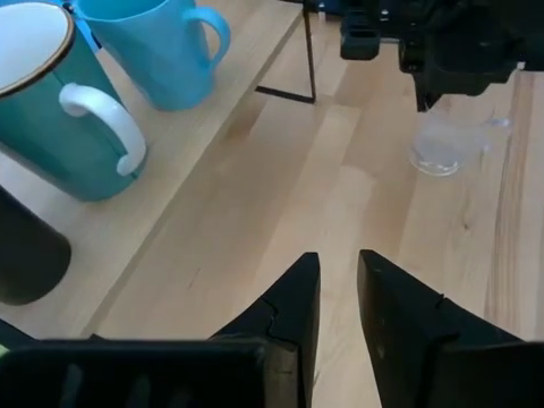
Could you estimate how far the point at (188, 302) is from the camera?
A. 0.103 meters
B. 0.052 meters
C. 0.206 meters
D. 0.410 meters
D

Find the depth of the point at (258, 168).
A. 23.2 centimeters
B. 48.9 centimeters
B

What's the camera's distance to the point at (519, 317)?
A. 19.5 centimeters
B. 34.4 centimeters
B

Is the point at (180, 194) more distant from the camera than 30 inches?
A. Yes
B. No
B

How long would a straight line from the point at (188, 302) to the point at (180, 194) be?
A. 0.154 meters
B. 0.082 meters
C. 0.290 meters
A

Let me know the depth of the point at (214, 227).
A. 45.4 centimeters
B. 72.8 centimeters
A

